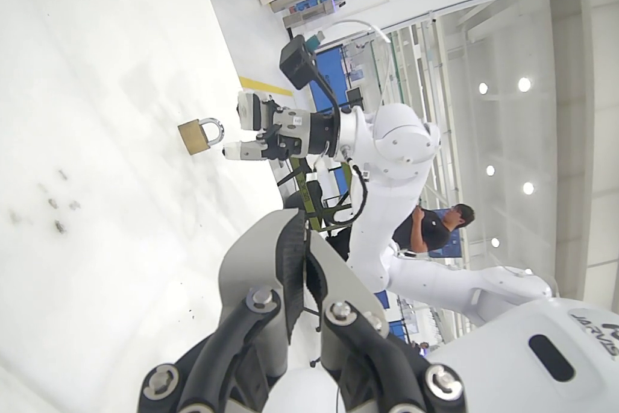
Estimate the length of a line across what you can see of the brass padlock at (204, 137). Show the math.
True size ~ 4.2 cm
Opposite edges: (197, 119), (208, 148)
Size in pixels = sqrt((208 - 197)**2 + (148 - 119)**2) = 31 px
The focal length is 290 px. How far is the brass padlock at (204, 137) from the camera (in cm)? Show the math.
Depth = focal length * true size / size in pixels = 290 * 4.2 / 31 = 39.3 cm
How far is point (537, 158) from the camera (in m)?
4.02
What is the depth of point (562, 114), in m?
3.44
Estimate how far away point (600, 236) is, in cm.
344.4
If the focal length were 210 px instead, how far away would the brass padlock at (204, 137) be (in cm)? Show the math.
Depth = focal length * true size / size in pixels = 210 * 4.2 / 31 = 28.5 cm
